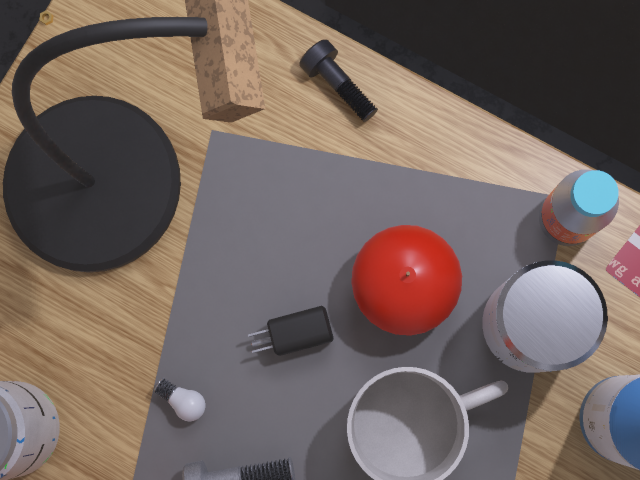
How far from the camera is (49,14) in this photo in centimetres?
87.4

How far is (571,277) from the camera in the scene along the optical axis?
0.716 metres

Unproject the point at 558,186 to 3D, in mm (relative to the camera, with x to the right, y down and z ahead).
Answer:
(169, -38, 758)

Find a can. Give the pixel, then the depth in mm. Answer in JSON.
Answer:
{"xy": [545, 318], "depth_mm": 713}

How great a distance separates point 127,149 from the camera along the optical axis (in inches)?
33.14

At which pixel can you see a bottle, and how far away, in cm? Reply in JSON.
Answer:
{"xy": [579, 207], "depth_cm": 72.4}

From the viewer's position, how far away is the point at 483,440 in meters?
0.813

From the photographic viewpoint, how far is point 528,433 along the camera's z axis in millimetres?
812

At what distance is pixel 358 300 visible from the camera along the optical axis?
30.82 inches

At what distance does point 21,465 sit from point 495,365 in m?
0.358

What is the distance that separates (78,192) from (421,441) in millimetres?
328

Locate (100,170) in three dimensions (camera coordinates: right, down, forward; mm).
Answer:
(-172, -55, 841)

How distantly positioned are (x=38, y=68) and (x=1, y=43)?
4.556 feet

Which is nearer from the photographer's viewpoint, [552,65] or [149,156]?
[149,156]

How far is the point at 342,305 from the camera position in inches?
32.78

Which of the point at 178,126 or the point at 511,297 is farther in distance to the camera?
the point at 178,126

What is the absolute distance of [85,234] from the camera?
835mm

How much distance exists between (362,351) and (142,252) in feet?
0.616

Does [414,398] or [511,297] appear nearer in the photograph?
[511,297]
